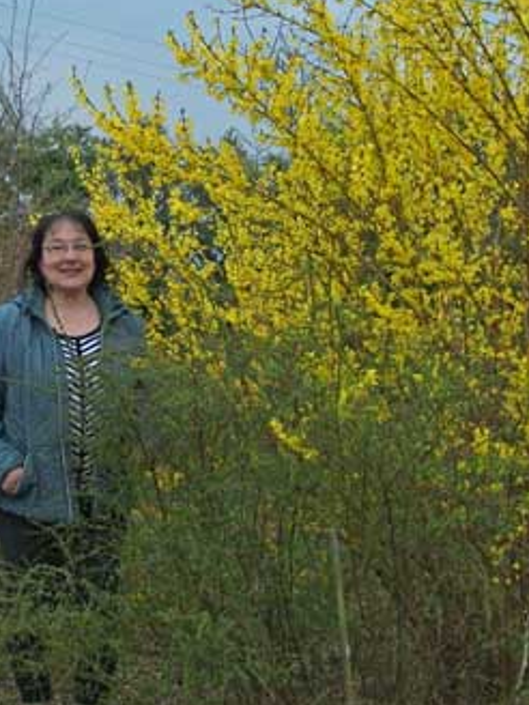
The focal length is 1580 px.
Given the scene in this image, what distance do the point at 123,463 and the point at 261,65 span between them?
129 centimetres

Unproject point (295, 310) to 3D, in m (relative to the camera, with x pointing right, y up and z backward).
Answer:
(0.07, 0.10, -3.81)

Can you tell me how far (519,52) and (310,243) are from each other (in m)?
0.76

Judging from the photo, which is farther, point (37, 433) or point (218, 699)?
point (37, 433)

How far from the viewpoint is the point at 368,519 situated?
3.21 metres

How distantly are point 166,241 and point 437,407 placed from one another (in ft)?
5.52

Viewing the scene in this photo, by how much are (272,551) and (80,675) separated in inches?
27.9

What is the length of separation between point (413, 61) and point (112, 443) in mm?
1383

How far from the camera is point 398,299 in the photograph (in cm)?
421

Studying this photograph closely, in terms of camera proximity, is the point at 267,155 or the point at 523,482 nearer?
the point at 523,482

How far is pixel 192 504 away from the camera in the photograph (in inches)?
131

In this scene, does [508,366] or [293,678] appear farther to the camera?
[508,366]

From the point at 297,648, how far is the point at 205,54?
1856 mm

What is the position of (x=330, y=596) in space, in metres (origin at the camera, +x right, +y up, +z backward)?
(0.13, -0.49, -3.23)

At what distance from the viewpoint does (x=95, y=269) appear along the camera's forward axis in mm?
4345

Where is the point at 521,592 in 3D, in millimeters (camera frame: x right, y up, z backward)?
(588, -549, -3706)

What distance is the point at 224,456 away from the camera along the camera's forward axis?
3361mm

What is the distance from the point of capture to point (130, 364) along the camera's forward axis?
371 centimetres

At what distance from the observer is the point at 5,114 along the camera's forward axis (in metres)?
6.44

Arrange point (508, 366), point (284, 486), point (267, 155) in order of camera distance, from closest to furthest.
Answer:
point (284, 486)
point (508, 366)
point (267, 155)

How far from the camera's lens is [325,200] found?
4.28m

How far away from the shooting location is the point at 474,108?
409 centimetres

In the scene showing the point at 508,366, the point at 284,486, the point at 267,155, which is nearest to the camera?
the point at 284,486
